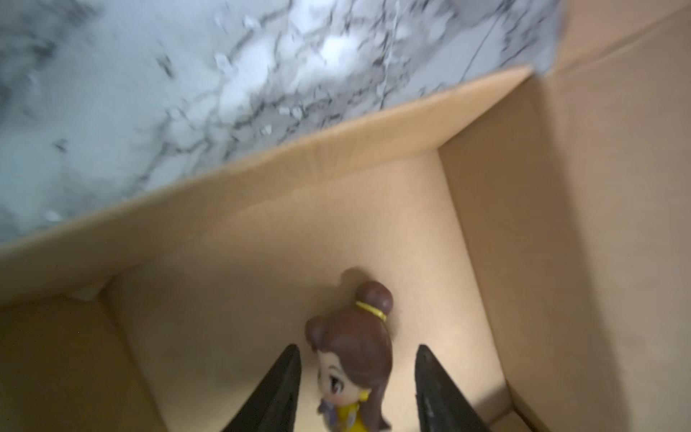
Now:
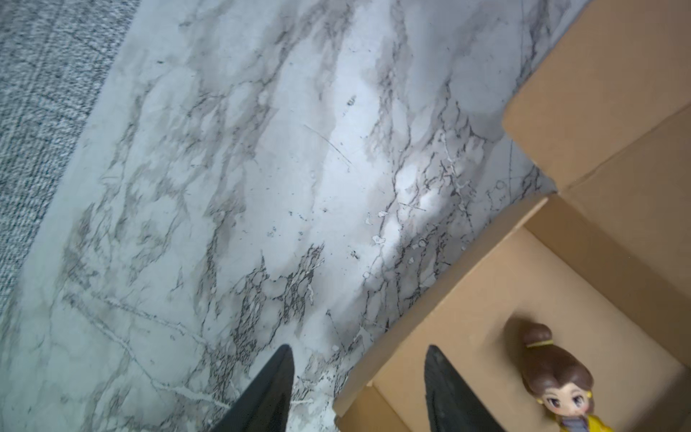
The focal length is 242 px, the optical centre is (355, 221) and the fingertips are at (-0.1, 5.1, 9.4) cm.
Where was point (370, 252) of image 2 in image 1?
[200, 77]
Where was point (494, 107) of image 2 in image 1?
out of view
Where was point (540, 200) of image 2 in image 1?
[515, 71]
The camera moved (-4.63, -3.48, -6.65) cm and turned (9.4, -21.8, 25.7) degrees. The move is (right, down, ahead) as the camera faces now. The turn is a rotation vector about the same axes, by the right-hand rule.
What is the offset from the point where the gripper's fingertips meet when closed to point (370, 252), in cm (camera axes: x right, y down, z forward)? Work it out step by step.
Same point in image 1: (200, 77)
Lens distortion: small
Without the rotation = (200, 77) rotated by (-9.4, 21.8, -25.7) degrees = (284, 189)
Parallax in x = 284 - 370 = -86 px
Pixels from centre = 284 - 355 = -71 px
Depth = (focal length * move right - pixels from centre * move ahead) / parallax = (242 * (-4.63) - (-71) * (-6.65)) / (-86) = (-1120.46 - 472.15) / (-86) = -1592.61 / (-86) = 18.5 cm
Right of the camera ≈ 1.1 cm
Down from the camera ≈ 2.2 cm
From the fingertips = (right, down, depth) - fingertips = (1.1, 2.2, 18.5) - (-0.1, 5.1, 9.4) = (1.2, -2.9, 9.1) cm
Between the fingers? no
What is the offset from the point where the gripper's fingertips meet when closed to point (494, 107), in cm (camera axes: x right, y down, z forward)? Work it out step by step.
Same point in image 1: out of view, so can't triangulate
Depth ≈ 17.0 cm
Right of the camera ≈ 9.7 cm
Down from the camera ≈ -7.6 cm
From the fingertips = (right, down, depth) - fingertips = (9.7, -7.6, 17.0) - (-0.1, 5.1, 9.4) = (9.8, -12.7, 7.6) cm
Between the fingers? no
